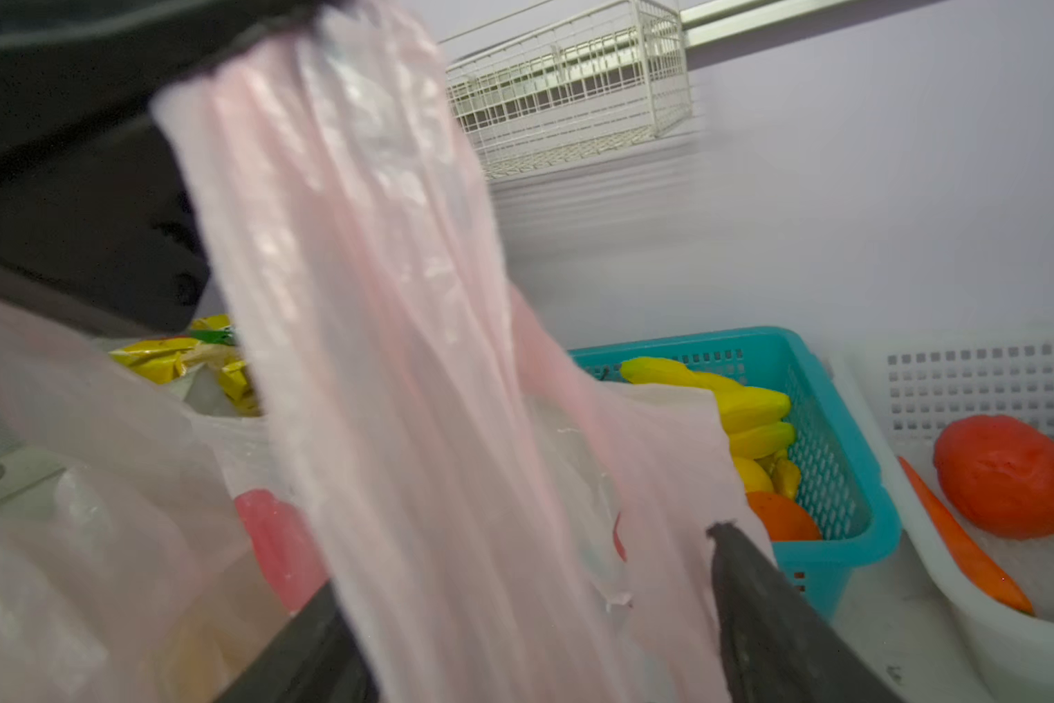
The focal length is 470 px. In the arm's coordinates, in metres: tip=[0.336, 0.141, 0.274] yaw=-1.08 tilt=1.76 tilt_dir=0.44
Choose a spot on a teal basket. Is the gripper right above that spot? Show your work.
Teal basket: at (761, 357)
Spot straight below the gripper: (542, 554)
Gap right in the picture: about 0.185 m
Gap up in the picture: about 0.350 m
Picture right, in the arm's axes = (cos(yaw), sin(yaw)) = (cos(-1.08), sin(-1.08)) = (0.471, -0.882)
Picture up, in the arm's axes = (-sin(yaw), cos(yaw)) = (0.882, 0.471)
Move = gap right * picture right + gap up * picture up = 0.185 * (0.471, -0.882) + 0.350 * (0.882, 0.471) = (0.396, 0.002) m
New position = tip + move = (0.336, 0.141) + (0.396, 0.002) = (0.732, 0.143) m
Length of the move = sqrt(0.396^2 + 0.002^2) = 0.396 m
Lined up (within 0.02 m)? 0.396 >= 0.02, so no
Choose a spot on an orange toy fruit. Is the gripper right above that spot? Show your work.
Orange toy fruit: at (1005, 472)
Spot straight below the gripper: (542, 554)
Gap right in the picture: about 0.270 m
Gap up in the picture: about 0.185 m
Picture right, in the arm's axes = (cos(yaw), sin(yaw)) = (cos(-1.08), sin(-1.08)) = (0.471, -0.882)
Picture up, in the arm's axes = (-sin(yaw), cos(yaw)) = (0.882, 0.471)
Move = gap right * picture right + gap up * picture up = 0.270 * (0.471, -0.882) + 0.185 * (0.882, 0.471) = (0.290, -0.151) m
New position = tip + move = (0.336, 0.141) + (0.290, -0.151) = (0.626, -0.010) m
Length of the move = sqrt(0.290^2 + (-0.151)^2) = 0.327 m
Lined up (within 0.02 m)? 0.327 >= 0.02, so no
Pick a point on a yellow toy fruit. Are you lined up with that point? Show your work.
Yellow toy fruit: at (752, 406)
Spot straight below the gripper: (542, 554)
Gap right in the picture: about 0.142 m
Gap up in the picture: about 0.272 m
Picture right, in the arm's axes = (cos(yaw), sin(yaw)) = (cos(-1.08), sin(-1.08)) = (0.471, -0.882)
Picture up, in the arm's axes = (-sin(yaw), cos(yaw)) = (0.882, 0.471)
Move = gap right * picture right + gap up * picture up = 0.142 * (0.471, -0.882) + 0.272 * (0.882, 0.471) = (0.307, 0.003) m
New position = tip + move = (0.336, 0.141) + (0.307, 0.003) = (0.643, 0.144) m
Length of the move = sqrt(0.307^2 + 0.003^2) = 0.307 m
Lined up (within 0.02 m)? 0.307 >= 0.02, so no
